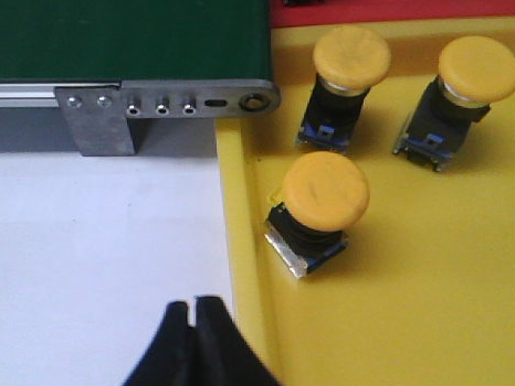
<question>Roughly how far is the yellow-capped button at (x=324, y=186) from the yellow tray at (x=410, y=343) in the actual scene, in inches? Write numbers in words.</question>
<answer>Four inches</answer>
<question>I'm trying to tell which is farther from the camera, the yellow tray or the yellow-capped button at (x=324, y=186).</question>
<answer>The yellow tray</answer>
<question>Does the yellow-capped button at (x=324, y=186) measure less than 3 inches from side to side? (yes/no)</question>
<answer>Yes</answer>
